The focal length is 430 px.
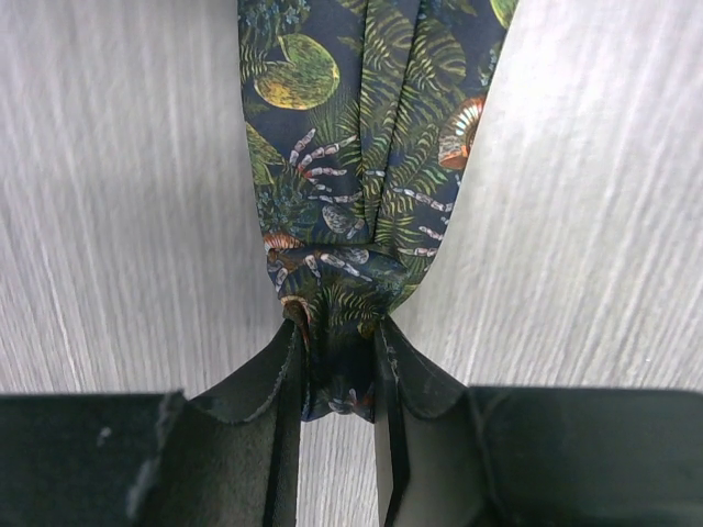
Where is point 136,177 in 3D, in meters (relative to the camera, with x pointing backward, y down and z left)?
(-0.137, -0.028, 0.069)

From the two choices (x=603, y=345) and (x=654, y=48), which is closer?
(x=654, y=48)

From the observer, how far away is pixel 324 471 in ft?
0.614

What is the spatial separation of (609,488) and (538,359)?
13.5 cm

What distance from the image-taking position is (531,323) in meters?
0.149

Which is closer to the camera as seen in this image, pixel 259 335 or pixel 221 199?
pixel 221 199

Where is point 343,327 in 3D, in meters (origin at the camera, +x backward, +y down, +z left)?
(-0.125, 0.018, 0.003)

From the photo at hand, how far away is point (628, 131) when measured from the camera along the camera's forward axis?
0.395 feet

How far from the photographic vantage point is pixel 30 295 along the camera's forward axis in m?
0.160

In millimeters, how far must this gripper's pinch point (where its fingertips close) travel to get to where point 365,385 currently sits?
29

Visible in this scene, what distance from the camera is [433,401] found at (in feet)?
0.240

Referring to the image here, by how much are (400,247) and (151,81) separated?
87 millimetres

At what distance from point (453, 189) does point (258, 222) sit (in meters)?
0.062

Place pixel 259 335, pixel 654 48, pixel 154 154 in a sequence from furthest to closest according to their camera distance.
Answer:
pixel 259 335 > pixel 154 154 > pixel 654 48

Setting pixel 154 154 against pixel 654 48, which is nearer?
pixel 654 48

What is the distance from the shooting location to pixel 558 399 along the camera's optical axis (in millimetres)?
34

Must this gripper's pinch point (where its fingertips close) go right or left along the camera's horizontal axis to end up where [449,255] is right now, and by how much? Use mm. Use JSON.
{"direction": "right", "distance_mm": 35}

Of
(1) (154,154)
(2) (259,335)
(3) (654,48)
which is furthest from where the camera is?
(2) (259,335)

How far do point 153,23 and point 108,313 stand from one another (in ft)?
0.333

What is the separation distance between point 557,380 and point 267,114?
0.445 feet

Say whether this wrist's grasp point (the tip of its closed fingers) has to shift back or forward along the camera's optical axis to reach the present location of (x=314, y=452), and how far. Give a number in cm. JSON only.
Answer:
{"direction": "forward", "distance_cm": 3.3}

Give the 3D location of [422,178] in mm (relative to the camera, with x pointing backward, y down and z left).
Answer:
(-118, -24, -19)

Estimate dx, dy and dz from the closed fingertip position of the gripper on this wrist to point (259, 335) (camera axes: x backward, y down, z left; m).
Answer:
(-0.010, 0.007, 0.031)

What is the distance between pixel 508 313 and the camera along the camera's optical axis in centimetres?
14.8

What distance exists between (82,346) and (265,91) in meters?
0.126

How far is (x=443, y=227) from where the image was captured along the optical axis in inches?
4.94

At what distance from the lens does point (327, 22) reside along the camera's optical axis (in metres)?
0.107
